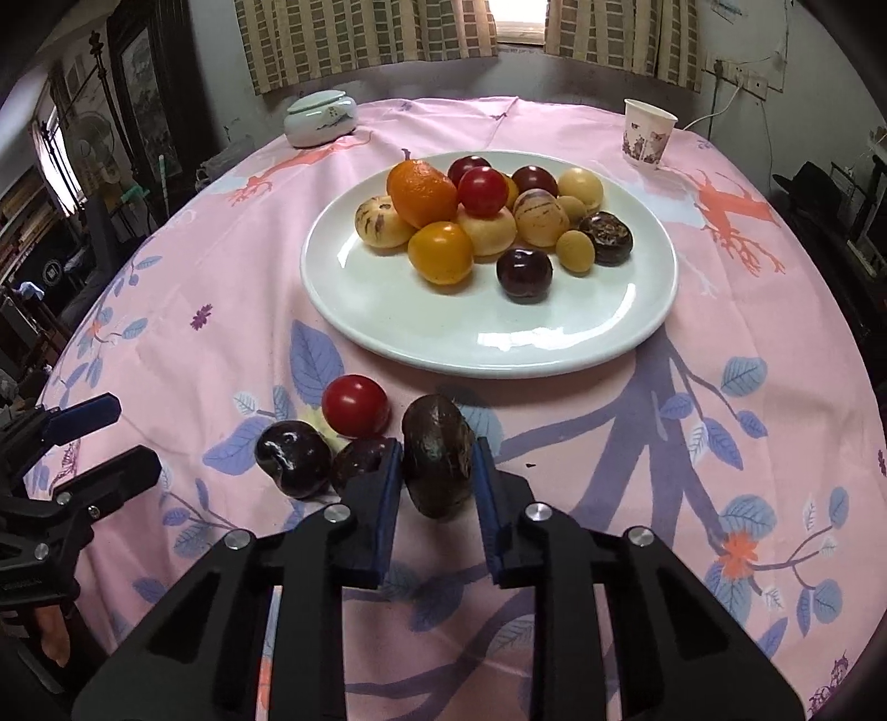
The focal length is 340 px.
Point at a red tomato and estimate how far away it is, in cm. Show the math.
Pixel: (355, 406)
Edge pixels: (321, 406), (389, 406)
Size in pixels = 389 - 321 = 68 px
Real size ≈ 3.2 cm
Depth = focal length × real size / size in pixels = 340 × 3.2 / 68 = 16.0 cm
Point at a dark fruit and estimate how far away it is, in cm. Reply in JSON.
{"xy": [294, 454], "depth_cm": 13.1}
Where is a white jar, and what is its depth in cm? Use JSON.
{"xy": [325, 116], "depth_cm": 43.3}
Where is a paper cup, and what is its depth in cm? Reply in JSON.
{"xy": [648, 123], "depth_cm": 27.3}
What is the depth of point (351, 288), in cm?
21.3
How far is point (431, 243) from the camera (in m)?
0.19
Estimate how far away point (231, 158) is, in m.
0.81
